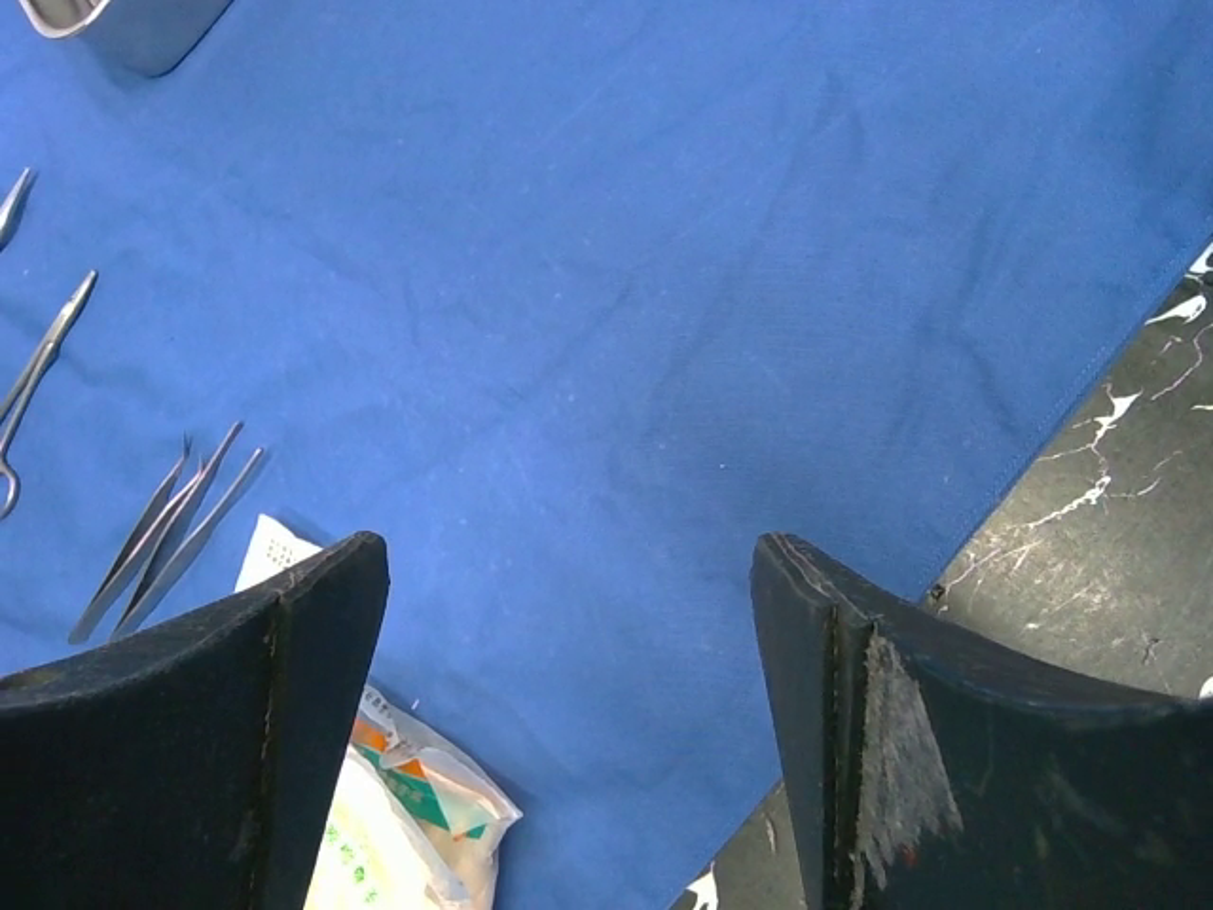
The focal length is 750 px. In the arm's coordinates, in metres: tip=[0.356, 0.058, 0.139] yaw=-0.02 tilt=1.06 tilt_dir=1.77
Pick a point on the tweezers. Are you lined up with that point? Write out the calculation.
Tweezers: pixel (158, 545)
Spot straight below the gripper: (693, 554)
Error right in the image ≈ -0.247 m
Error up in the image ≈ 0.005 m
Image right, in the arm's axes = (cos(yaw), sin(yaw)) = (cos(-0.02), sin(-0.02)) = (1.000, -0.020)
Image up, in the arm's axes = (-sin(yaw), cos(yaw)) = (0.020, 1.000)
Move = error right * image right + error up * image up = -0.247 * (1.000, -0.020) + 0.005 * (0.020, 1.000) = (-0.247, 0.010) m
Target = tip + move = (0.356, 0.058) + (-0.247, 0.010) = (0.109, 0.068) m
Distance to move = sqrt((-0.247)^2 + 0.010^2) = 0.247 m
Lined up (within 0.02 m)? 0.247 >= 0.02, so no
